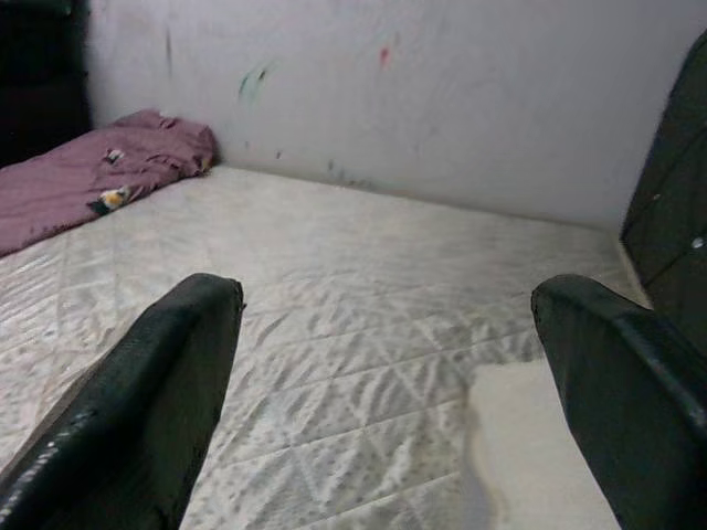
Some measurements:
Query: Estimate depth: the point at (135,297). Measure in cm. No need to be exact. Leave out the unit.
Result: 82
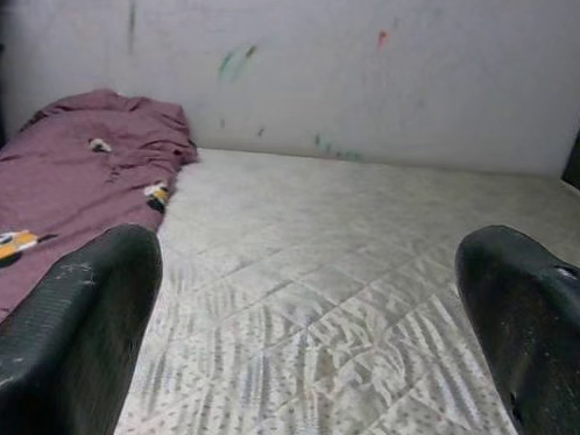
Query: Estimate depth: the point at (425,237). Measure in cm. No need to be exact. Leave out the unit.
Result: 108
